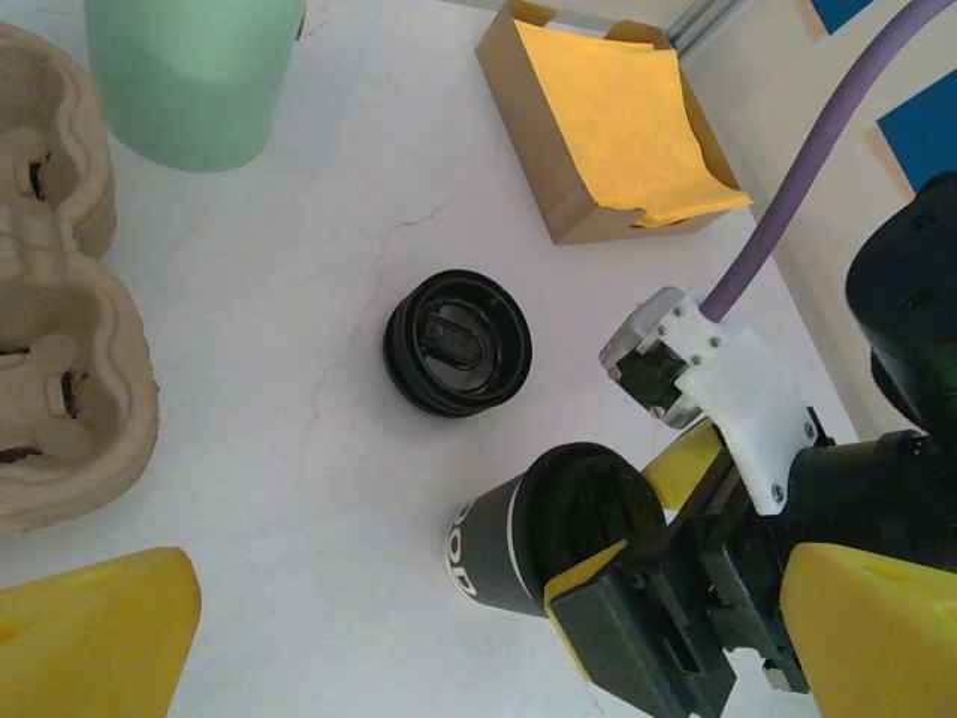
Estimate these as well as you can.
If this photo were flipped horizontally, would the brown pulp carrier at pixel 53,374 appear on the left or right side of the gripper?
Answer:
Right
If you number the objects in this photo along a horizontal line so that the dark cup at pixel 501,545 gets a smaller number than the brown pulp carrier at pixel 53,374, do you start counting from the right or left?
Answer:
Right
If the image is read out row by row starting from the top, is the brown pulp carrier at pixel 53,374 reached after the dark cup at pixel 501,545?
Answer:
No
